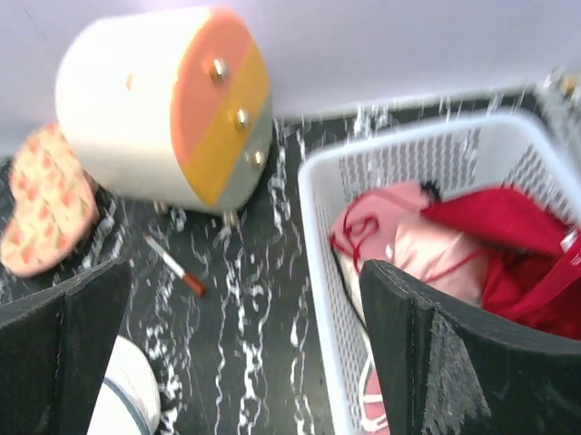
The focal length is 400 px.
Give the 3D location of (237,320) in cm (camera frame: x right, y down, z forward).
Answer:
(-6.8, 13.0, 49.3)

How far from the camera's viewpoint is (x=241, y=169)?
52.8cm

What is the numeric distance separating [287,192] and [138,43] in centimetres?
27.8

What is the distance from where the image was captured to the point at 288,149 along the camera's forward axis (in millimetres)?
632

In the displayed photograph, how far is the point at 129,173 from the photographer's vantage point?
1.500 feet

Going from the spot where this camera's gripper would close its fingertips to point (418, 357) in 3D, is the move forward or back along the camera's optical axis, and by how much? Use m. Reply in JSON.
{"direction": "back", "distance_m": 0.049}

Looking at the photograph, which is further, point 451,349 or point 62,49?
point 62,49

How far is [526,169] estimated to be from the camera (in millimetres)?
446

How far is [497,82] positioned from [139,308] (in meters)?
0.62

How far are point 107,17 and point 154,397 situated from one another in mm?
524

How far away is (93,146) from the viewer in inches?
17.40

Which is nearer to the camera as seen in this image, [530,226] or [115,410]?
[530,226]

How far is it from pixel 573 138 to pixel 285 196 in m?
0.40

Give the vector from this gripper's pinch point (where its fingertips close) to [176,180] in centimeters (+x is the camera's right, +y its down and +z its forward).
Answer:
(-11.0, -6.0, 28.6)

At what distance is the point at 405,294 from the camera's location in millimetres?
107

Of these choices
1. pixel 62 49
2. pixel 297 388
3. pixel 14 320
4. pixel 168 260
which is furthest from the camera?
pixel 62 49

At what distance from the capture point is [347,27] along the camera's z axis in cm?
55.4

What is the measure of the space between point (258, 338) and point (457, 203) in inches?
10.66

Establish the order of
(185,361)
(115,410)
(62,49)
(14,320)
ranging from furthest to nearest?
(62,49), (185,361), (115,410), (14,320)

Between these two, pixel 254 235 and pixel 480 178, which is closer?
pixel 480 178

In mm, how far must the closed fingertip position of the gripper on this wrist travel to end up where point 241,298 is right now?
373

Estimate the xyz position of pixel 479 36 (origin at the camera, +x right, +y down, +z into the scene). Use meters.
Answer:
(0.259, -0.249, 0.557)

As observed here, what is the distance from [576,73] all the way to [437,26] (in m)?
0.23

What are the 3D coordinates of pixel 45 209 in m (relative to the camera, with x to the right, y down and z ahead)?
(-0.400, -0.013, 0.614)

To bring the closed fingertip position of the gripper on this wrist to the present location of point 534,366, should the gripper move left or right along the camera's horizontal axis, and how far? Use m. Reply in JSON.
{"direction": "right", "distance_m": 0.054}

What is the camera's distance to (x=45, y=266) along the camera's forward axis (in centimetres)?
55.6

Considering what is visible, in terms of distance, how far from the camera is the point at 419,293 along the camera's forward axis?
0.350 feet
